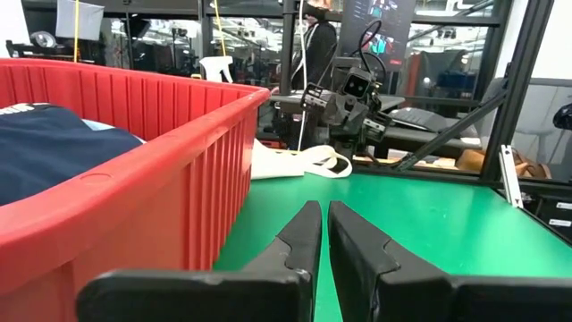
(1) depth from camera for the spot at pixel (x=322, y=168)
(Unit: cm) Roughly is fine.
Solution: 73
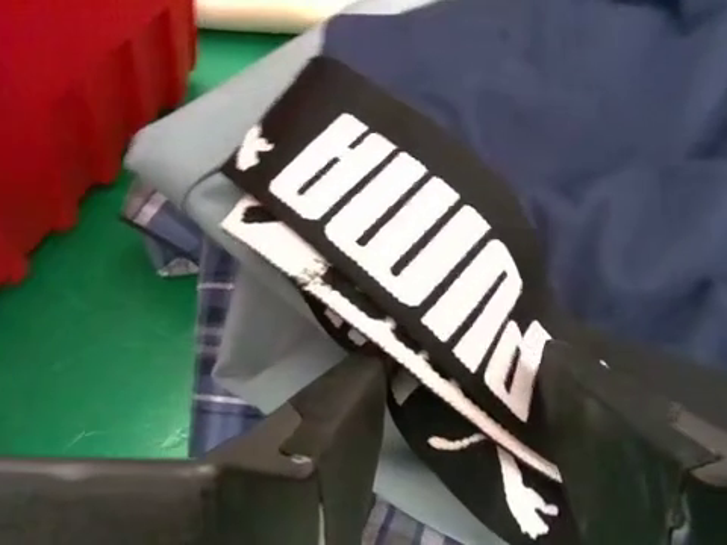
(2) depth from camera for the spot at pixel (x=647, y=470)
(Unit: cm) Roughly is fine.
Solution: 6
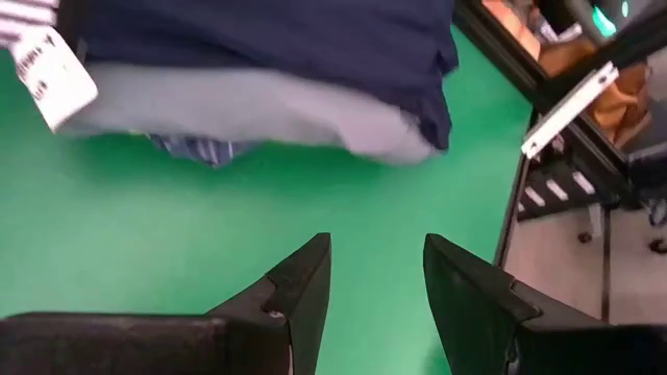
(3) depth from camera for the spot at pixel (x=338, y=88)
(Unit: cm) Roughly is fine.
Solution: 23
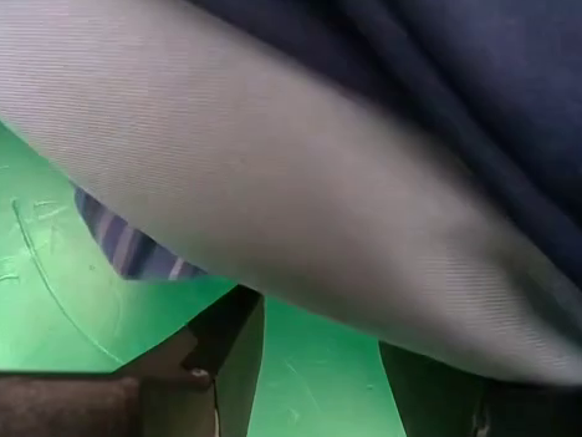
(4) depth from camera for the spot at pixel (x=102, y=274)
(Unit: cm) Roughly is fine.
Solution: 13
